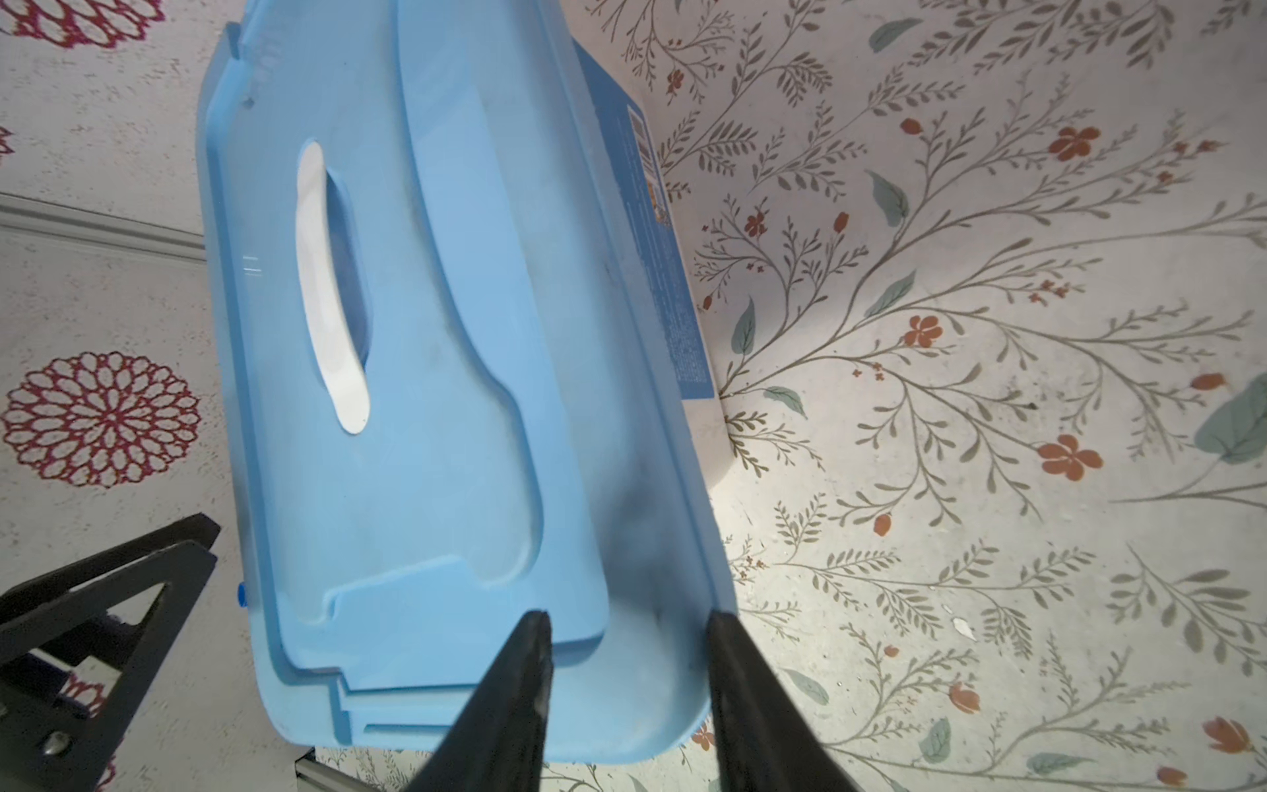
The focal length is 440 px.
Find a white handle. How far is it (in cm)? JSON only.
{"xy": [323, 309], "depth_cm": 16.4}
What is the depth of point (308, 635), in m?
0.188
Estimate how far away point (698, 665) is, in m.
0.092
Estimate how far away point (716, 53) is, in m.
0.281
